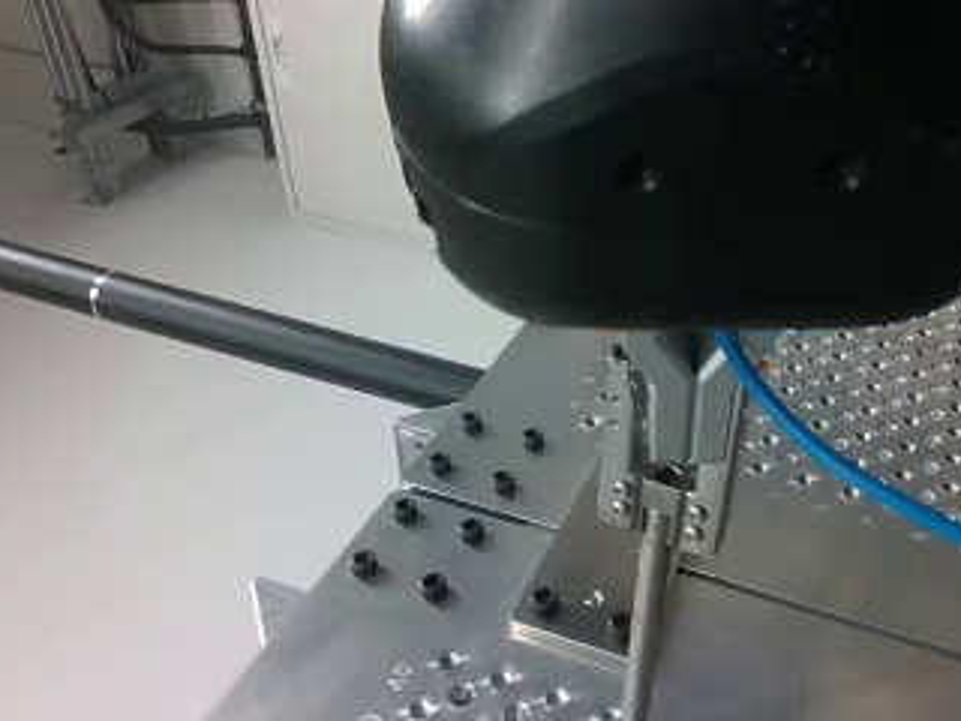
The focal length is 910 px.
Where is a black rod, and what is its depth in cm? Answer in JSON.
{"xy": [406, 377], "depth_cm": 49.6}
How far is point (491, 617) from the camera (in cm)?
33.2
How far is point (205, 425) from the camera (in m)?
1.438
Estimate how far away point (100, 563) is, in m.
1.228
